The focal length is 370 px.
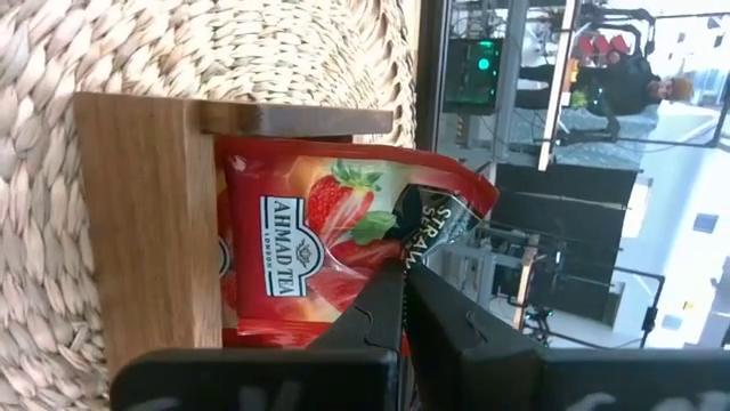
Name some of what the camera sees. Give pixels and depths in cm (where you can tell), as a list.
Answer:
- red strawberry tea sachet [309, 244]: 10.5 cm
- dark label band [399, 223]

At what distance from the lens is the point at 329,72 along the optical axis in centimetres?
20.6

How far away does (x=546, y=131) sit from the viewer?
2424 mm

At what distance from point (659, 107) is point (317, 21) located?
3.373 metres

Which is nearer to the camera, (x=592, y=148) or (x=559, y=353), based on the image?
(x=559, y=353)

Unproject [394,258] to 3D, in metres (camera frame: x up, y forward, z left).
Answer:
(-0.014, 0.104, -0.008)

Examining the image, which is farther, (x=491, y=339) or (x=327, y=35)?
(x=327, y=35)

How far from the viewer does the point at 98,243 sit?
110 millimetres

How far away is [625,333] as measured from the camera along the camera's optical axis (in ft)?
10.886

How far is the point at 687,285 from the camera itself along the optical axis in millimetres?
3049

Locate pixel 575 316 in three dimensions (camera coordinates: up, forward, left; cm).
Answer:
(-102.8, 346.1, -197.5)

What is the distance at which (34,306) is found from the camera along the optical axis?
0.103 m

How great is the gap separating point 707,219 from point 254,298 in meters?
3.831

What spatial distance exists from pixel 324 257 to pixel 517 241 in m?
3.566

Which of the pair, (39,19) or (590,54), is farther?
(590,54)

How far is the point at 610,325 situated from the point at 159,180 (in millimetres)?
4162

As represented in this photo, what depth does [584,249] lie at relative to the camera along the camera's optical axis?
10.767 ft

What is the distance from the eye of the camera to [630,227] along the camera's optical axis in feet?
10.145
